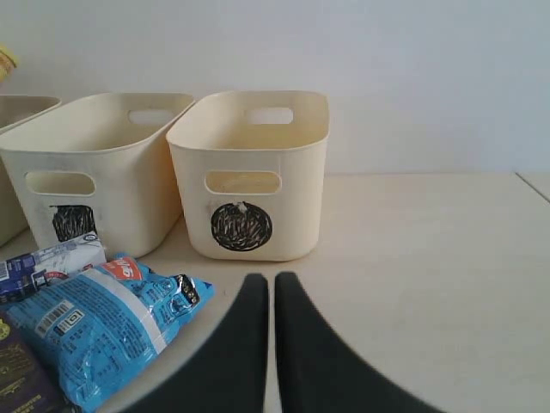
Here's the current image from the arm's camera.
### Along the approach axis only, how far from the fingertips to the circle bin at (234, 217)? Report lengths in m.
0.315 m

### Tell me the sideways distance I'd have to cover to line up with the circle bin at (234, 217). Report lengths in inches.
1.5 in to the left

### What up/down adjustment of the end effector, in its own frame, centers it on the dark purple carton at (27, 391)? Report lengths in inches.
6.5 in down

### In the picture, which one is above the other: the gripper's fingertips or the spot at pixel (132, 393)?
the gripper's fingertips

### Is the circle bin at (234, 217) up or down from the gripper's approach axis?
down

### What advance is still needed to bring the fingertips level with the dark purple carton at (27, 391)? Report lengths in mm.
131 mm

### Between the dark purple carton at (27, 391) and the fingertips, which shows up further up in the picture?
the fingertips

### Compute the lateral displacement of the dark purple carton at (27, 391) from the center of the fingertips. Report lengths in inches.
6.7 in to the left

